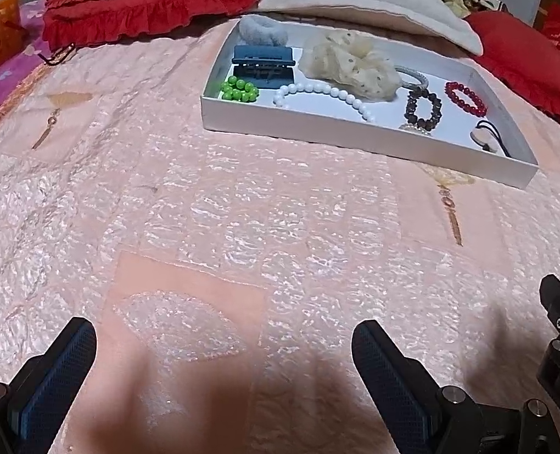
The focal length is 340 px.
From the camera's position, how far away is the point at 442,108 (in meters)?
0.348

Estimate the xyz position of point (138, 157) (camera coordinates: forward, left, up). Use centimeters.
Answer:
(25.1, 11.2, 5.7)

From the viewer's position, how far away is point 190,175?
0.245 m

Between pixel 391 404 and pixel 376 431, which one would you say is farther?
pixel 376 431

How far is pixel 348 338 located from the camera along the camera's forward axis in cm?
18.3

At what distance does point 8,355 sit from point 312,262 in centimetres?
19.9

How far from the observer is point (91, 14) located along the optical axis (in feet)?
1.183

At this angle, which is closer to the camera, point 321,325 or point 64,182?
point 321,325

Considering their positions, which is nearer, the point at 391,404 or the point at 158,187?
the point at 391,404

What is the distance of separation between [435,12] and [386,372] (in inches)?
22.14

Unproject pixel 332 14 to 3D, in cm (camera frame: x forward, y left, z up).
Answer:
(46.3, -9.8, 33.8)

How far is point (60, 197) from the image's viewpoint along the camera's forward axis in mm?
219

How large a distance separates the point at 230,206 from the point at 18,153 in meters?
0.220

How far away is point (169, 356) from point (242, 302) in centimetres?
5.1

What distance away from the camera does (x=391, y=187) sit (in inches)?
10.25

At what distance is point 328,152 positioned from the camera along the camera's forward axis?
10.87 inches

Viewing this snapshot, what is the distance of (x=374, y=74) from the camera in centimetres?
31.9

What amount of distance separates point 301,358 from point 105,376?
0.351ft

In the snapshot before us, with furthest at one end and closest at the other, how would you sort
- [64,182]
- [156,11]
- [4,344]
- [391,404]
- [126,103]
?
[156,11] > [126,103] > [64,182] > [4,344] > [391,404]

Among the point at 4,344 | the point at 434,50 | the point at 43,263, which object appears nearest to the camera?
the point at 4,344

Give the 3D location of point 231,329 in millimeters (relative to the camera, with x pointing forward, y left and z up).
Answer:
(179, 26, -56)

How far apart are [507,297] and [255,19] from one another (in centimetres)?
37.9

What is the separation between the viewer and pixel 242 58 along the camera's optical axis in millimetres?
322
